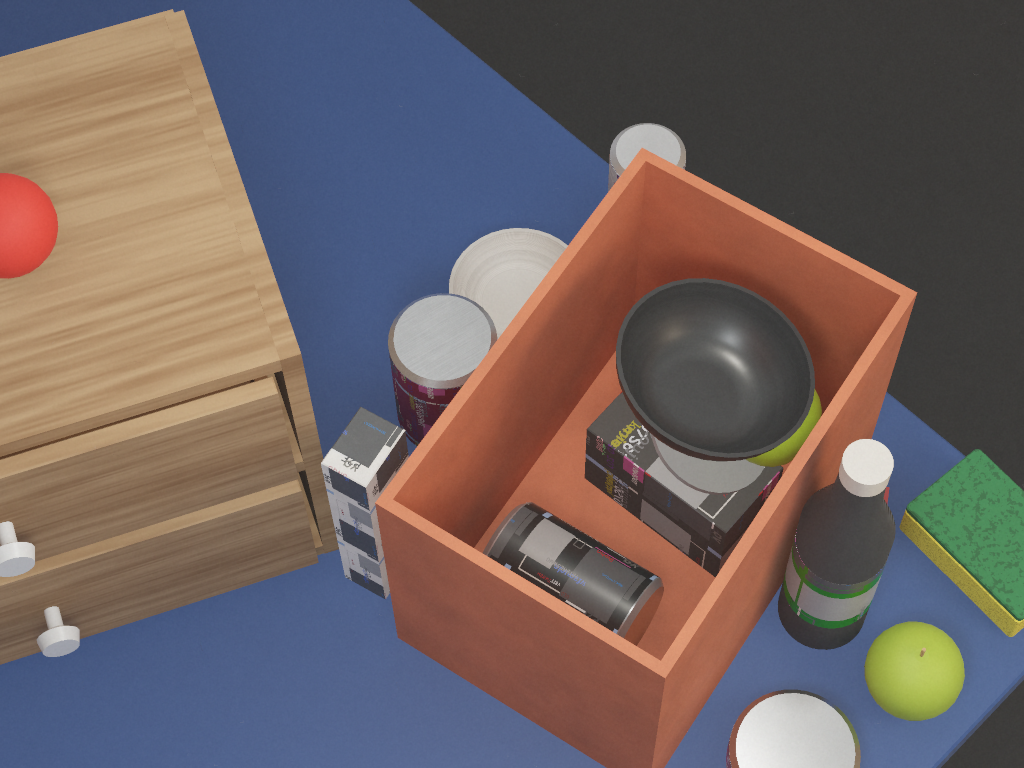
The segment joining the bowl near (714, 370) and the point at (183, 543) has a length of 0.36 metres.
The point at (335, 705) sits 1.40 metres from the camera.
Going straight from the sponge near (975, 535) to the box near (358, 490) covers 0.43 metres.
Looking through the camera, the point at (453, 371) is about 1.40 metres away.
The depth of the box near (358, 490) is 1.29 metres.
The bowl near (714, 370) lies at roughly 1.34 metres from the camera.
